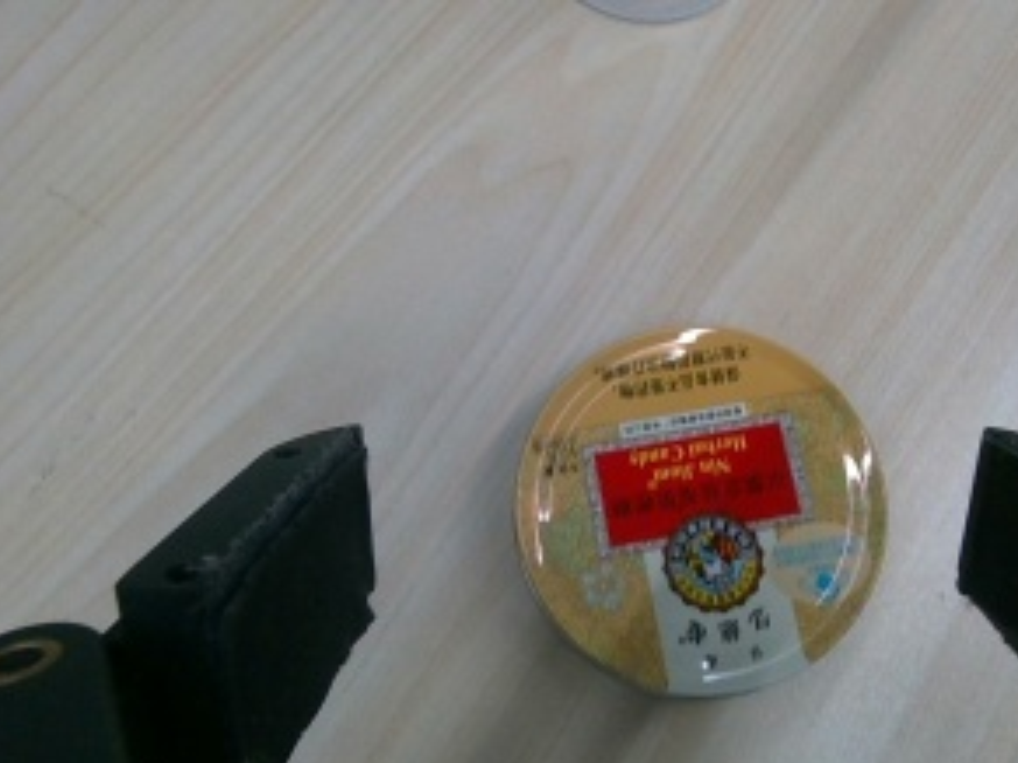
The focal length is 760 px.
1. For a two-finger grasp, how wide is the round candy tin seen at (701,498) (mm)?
Approximately 69 millimetres.
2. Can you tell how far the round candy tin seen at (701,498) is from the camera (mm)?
142 millimetres from the camera.
